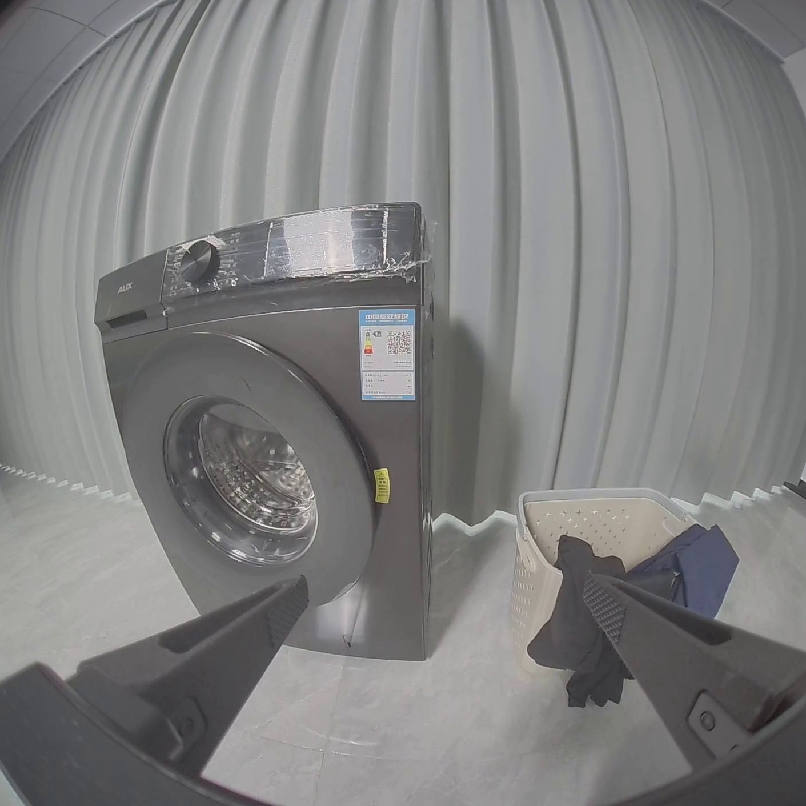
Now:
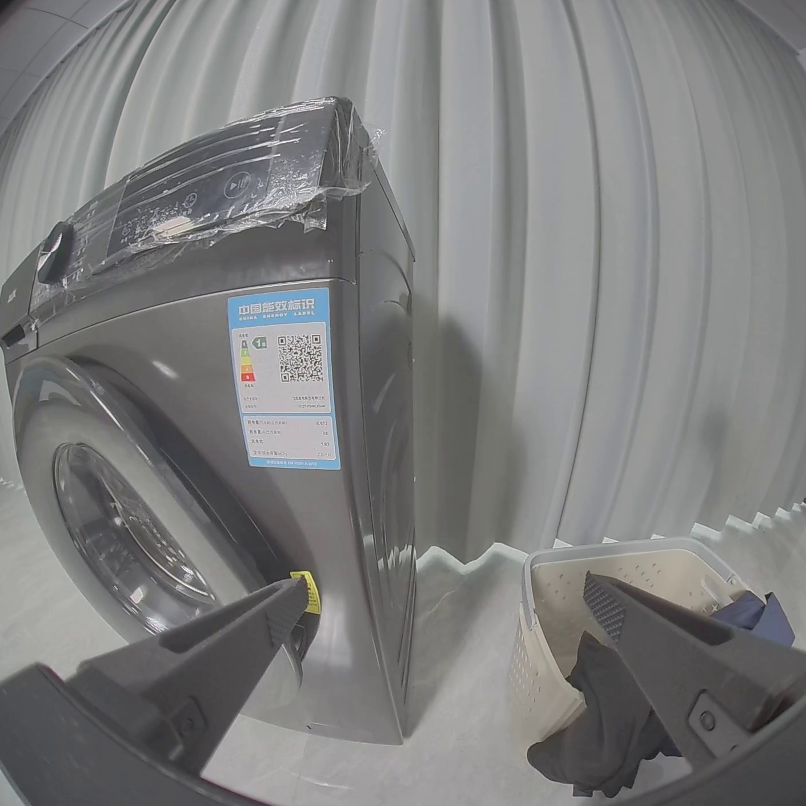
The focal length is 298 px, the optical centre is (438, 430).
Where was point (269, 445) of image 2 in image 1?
[377, 387]
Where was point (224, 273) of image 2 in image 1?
[357, 297]
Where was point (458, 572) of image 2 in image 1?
[466, 534]
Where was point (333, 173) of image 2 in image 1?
[417, 252]
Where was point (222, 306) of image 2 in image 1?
[355, 313]
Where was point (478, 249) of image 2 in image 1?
[481, 267]
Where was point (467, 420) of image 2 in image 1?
[473, 402]
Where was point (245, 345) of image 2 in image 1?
[368, 335]
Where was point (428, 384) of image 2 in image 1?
[441, 374]
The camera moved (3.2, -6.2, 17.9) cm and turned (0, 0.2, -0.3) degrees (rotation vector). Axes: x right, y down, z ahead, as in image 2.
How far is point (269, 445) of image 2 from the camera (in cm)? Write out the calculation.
Match in image 1: (377, 387)
Lens distortion: too large to triangulate
Estimated depth ~ 17.5 cm
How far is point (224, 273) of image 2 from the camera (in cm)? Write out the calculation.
Match in image 1: (357, 297)
Lens distortion: too large to triangulate
Estimated depth ~ 13.8 cm
